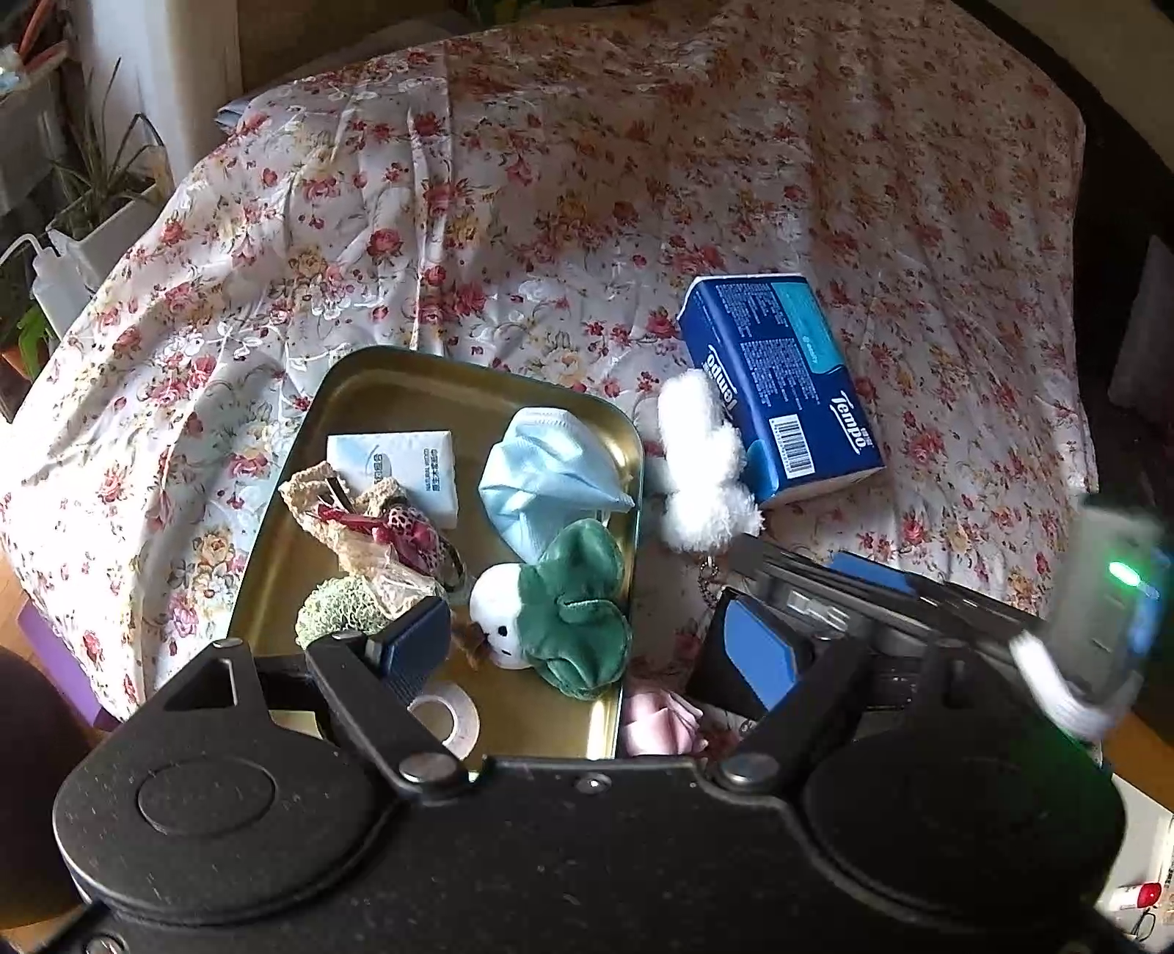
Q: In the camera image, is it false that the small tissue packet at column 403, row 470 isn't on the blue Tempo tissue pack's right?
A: no
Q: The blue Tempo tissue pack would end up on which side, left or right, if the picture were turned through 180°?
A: left
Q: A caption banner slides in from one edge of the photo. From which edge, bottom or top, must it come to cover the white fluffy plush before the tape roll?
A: top
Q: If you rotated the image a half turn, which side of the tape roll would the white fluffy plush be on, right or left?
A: left
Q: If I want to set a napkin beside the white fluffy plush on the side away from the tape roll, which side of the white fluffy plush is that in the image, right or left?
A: right
